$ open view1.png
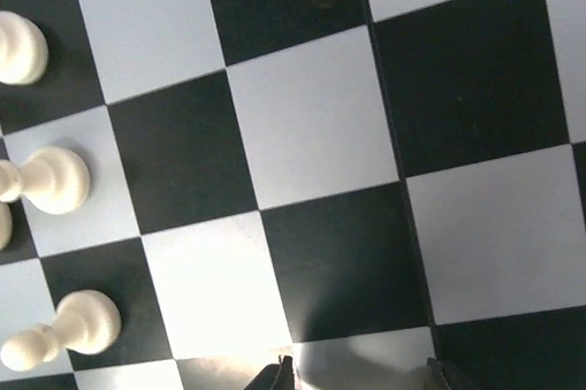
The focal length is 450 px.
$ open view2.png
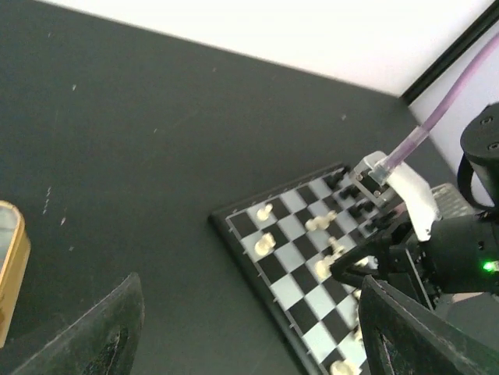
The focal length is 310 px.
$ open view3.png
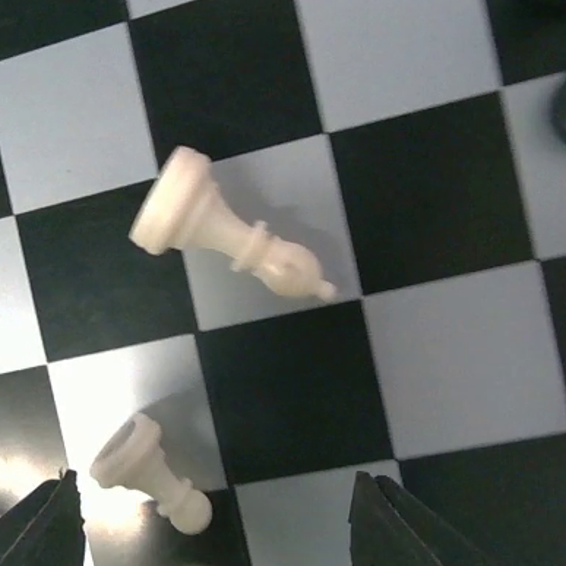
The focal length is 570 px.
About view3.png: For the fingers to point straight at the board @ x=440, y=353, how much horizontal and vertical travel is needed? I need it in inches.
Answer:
Right: 1.6 inches, up: 0.7 inches.
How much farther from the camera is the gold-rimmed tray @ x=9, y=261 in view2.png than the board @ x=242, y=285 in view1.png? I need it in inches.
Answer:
5.0 inches.
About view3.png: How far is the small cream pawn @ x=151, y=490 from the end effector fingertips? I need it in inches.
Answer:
0.7 inches.
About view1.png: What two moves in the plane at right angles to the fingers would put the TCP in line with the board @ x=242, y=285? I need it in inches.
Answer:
Left: 1.1 inches, up: 0.6 inches.
